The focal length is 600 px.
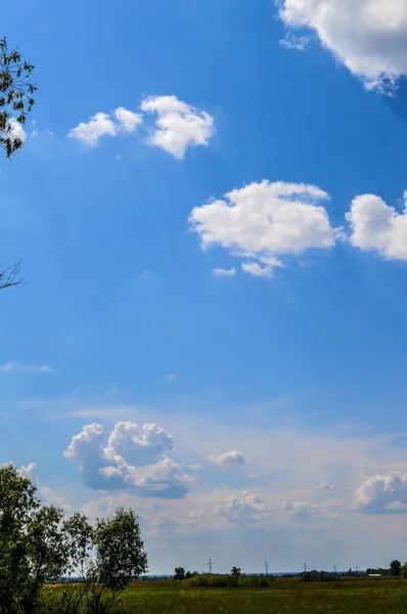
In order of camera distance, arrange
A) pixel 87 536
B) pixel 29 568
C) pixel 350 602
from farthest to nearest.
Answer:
pixel 350 602, pixel 87 536, pixel 29 568

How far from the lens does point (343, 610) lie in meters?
63.7

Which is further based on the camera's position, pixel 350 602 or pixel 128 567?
pixel 350 602

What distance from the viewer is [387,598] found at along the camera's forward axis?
76188mm

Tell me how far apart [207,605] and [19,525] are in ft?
105

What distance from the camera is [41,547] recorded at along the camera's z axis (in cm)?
5278

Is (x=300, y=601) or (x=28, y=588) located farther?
(x=300, y=601)

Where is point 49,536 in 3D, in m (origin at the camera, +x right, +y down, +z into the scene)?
(-13.86, 20.67, 53.59)

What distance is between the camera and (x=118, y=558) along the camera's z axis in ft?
192

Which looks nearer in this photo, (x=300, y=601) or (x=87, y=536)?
(x=87, y=536)

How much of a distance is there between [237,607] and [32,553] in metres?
29.1

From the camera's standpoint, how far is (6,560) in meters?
42.0

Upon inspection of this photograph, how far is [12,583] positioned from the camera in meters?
43.9

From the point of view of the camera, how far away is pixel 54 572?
53.0 metres

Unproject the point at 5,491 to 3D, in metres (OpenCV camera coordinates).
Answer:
(-16.34, 15.25, 49.16)

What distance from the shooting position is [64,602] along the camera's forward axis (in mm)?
55469

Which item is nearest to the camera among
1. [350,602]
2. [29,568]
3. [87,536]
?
[29,568]

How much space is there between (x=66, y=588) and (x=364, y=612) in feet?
99.3

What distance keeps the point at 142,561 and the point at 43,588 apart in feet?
34.0

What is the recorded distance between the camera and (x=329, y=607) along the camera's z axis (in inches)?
2598

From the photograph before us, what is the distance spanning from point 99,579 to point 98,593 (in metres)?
1.49

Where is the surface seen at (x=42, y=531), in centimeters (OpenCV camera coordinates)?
(-1431, 1994, 5288)

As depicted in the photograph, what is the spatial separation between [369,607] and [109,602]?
93.9 ft
